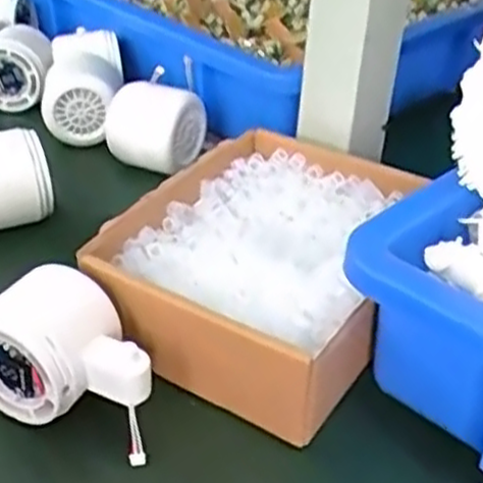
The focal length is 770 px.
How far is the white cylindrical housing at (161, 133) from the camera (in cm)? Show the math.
Edges: (104, 127), (207, 127)
Physical size ≈ 7.2 cm
Size in the image = 207 - 104 = 103 px
Depth = focal length * physical size / size in the image = 770 * 7.2 / 103 = 53.8 cm
